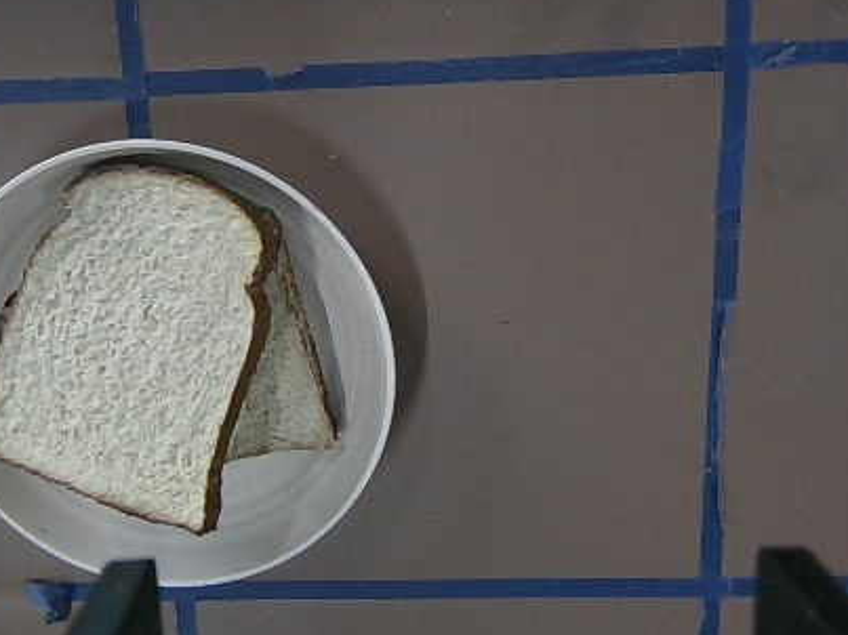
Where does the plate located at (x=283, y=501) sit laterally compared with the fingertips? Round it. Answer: Left 6 cm.
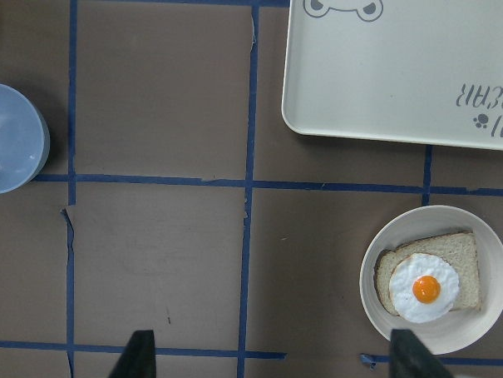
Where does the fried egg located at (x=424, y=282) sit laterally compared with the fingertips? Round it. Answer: Right 22 cm.
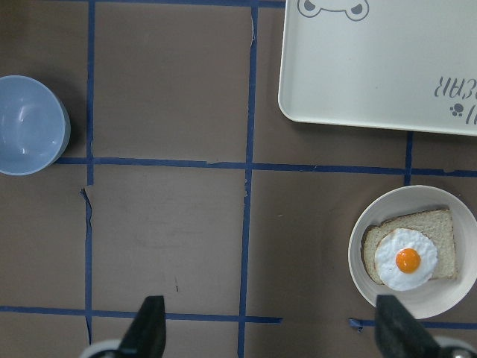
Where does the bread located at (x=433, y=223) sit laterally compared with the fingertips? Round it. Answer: Right 27 cm.
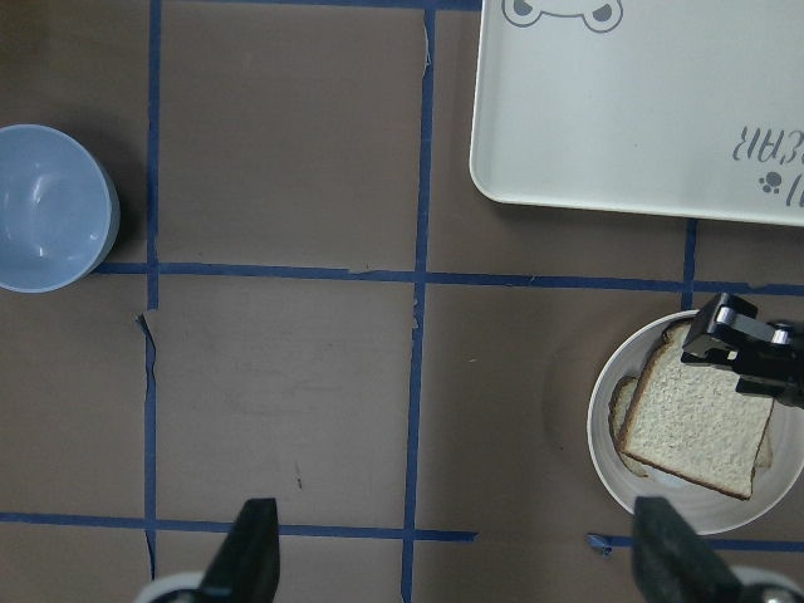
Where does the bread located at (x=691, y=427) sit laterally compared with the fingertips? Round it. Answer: Right 22 cm.
